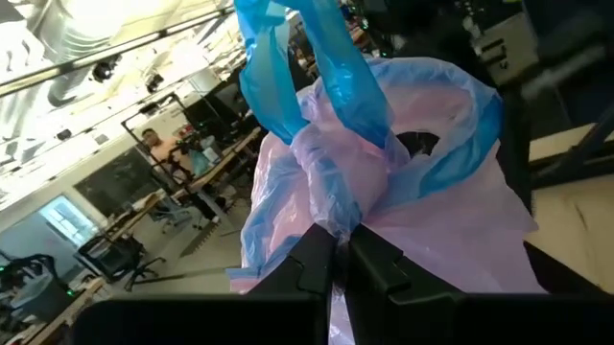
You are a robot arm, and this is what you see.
Estimate the distance from the camera to the spot at pixel (153, 62).
Answer: Approx. 15 ft.
What is the distance between the camera and the spot at pixel (92, 101)?
Answer: Approx. 14 ft.
Can you tell how far the spot at pixel (217, 145) is from the camera?
Answer: Approx. 13 ft.
Compute the depth of the spot at pixel (194, 266) in camera coordinates.
Answer: Approx. 13 ft.
Which of the spot at pixel (351, 318) and the spot at pixel (455, 48) is at the front, depth-wise?
Answer: The spot at pixel (351, 318).
The spot at pixel (194, 266) to the spot at pixel (217, 145), how far?
Answer: Approx. 5 ft.
